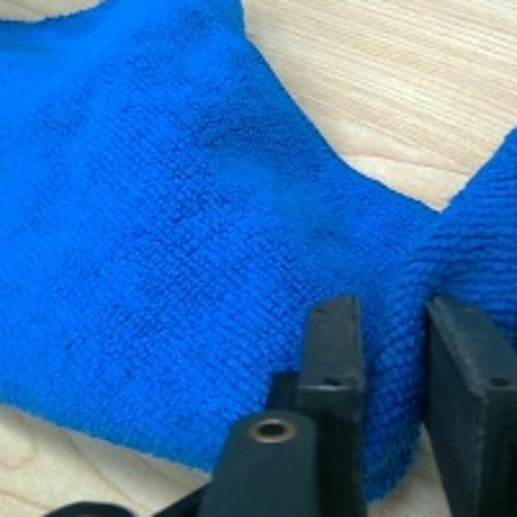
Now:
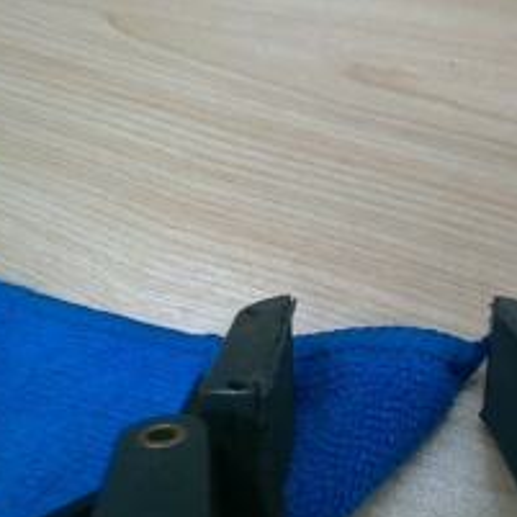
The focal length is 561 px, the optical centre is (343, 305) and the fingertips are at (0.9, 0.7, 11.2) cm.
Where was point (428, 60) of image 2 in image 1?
out of view
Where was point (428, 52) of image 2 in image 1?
out of view
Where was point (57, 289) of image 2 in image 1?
[428, 152]
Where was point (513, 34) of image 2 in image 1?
out of view
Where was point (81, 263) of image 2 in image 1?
[447, 136]
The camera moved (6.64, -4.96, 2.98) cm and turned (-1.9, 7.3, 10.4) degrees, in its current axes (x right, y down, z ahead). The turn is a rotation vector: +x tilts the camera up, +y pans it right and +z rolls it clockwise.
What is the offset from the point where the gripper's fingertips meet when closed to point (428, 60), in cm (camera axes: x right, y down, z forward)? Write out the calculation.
Match in image 1: out of view, so can't triangulate
Depth by eye ≈ 16.1 cm
Right of the camera = (x − centre x) × depth / focal length = (428 − 343) × 16.1 / 561 = 2.4 cm
Down from the camera = (y − centre y) × depth / focal length = (60 − 305) × 16.1 / 561 = -7.0 cm
From the fingertips = (right, down, depth) − fingertips = (2.4, -7.0, 16.1) − (0.9, 0.7, 11.2) = (1.5, -7.7, 4.9) cm
Between the fingers? no
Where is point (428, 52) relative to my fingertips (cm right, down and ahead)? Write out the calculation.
Match in image 1: out of view, so can't triangulate
Depth by eye ≈ 16.2 cm
Right of the camera = (x − centre x) × depth / focal length = (428 − 343) × 16.2 / 561 = 2.5 cm
Down from the camera = (y − centre y) × depth / focal length = (52 − 305) × 16.2 / 561 = -7.3 cm
From the fingertips = (right, down, depth) − fingertips = (2.5, -7.3, 16.2) − (0.9, 0.7, 11.2) = (1.6, -8.0, 5.0) cm
Between the fingers? no
